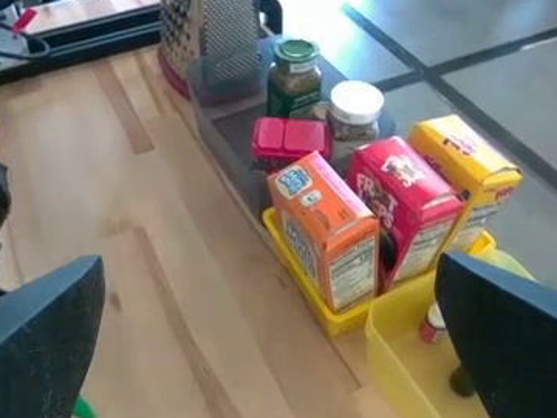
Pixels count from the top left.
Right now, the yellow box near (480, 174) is 27.8 centimeters from the gripper tips.
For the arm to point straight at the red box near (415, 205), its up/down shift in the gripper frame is 6.5 centimeters down.
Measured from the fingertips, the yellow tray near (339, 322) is 26.8 centimeters away.
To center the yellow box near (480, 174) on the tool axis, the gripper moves 15.5 centimeters right and 5.0 centimeters down.
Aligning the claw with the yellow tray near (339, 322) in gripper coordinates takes 6.4 centimeters right and 15.5 centimeters down.
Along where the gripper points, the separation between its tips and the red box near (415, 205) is 20.9 centimeters.
